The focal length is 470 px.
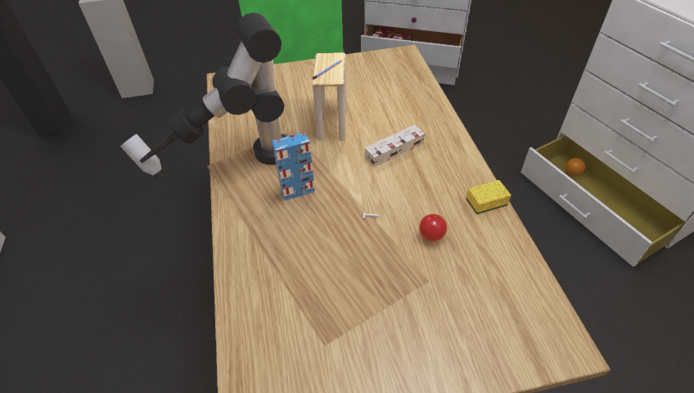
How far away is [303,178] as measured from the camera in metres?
1.212

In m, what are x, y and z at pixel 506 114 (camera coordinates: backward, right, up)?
(-2.483, 0.833, 0.431)

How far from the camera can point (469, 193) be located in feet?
3.963

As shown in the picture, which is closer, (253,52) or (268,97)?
(253,52)

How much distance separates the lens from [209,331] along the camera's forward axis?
5.589 ft

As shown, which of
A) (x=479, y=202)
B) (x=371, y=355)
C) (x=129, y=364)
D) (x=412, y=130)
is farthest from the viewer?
(x=129, y=364)

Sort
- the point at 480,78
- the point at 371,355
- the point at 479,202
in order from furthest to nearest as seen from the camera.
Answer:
the point at 480,78 → the point at 479,202 → the point at 371,355

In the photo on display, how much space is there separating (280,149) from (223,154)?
0.326 metres

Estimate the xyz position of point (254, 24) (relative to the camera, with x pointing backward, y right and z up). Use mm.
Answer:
(-1070, -208, 389)

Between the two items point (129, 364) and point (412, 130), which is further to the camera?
point (129, 364)

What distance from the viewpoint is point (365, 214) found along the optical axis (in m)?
1.199

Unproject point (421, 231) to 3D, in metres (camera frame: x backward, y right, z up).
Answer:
(-1.123, 0.177, -0.082)

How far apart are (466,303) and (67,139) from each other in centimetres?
225.5

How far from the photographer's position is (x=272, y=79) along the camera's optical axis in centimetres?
117.2

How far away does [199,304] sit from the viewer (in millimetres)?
1777

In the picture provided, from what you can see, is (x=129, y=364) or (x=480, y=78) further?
(x=480, y=78)

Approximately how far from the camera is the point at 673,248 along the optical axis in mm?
1894

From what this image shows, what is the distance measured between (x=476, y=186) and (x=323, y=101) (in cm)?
53.6

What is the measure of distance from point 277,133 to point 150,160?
13.07 inches

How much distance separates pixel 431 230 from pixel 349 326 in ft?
0.957

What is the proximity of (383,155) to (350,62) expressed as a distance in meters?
0.521

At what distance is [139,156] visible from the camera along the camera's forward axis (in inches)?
45.81

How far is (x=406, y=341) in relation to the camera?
98.0 cm
